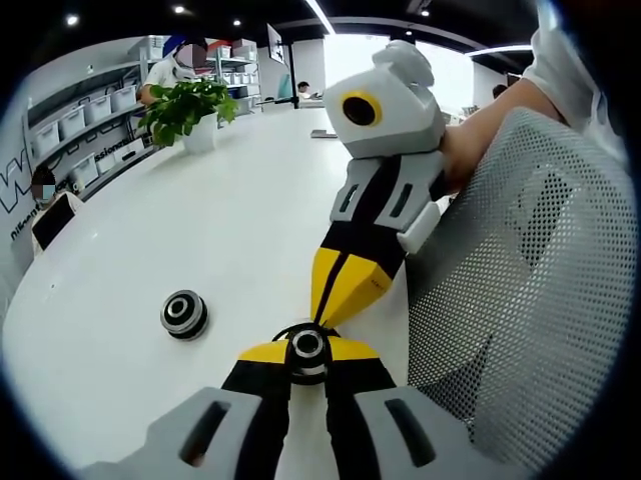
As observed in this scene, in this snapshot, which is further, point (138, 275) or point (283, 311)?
point (138, 275)

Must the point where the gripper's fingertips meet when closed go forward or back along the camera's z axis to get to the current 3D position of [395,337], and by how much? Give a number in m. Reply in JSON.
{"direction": "forward", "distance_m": 0.026}

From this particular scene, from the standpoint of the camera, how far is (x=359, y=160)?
0.17m

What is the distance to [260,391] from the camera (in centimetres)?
6.0

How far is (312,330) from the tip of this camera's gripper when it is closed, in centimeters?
1.6

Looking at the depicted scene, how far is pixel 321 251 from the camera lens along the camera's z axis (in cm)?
14.6

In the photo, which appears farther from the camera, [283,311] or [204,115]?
[204,115]

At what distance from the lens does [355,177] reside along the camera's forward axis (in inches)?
6.33

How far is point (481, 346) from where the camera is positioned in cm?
10.1

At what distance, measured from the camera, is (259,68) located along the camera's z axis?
3590mm

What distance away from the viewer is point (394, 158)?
141 mm

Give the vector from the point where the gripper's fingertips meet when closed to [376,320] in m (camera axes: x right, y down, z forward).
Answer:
(0.042, 0.002, 0.039)

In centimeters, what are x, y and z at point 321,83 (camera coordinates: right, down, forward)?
(7.4, -389.9, 407.3)

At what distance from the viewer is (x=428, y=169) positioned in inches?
4.48

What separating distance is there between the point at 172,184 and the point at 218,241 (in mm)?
327

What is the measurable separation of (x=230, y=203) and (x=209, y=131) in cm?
50.5

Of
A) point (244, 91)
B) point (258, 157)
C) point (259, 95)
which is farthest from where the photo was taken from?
point (259, 95)

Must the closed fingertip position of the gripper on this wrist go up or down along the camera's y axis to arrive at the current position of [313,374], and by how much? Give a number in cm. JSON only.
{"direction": "down", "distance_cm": 2.3}

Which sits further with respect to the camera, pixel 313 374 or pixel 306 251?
pixel 306 251

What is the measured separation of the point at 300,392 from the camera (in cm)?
11.4

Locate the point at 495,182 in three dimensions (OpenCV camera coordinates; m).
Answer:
(0.140, -0.049, 0.119)

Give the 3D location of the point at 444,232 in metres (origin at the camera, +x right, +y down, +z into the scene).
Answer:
(0.115, -0.010, 0.169)

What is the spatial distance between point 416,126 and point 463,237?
0.341 ft

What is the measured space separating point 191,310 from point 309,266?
0.12 meters

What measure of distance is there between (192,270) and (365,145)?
20.8cm

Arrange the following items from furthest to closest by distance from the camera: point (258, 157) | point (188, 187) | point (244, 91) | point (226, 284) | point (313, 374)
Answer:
point (244, 91) → point (258, 157) → point (188, 187) → point (226, 284) → point (313, 374)

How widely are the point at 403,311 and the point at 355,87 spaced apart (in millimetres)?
169
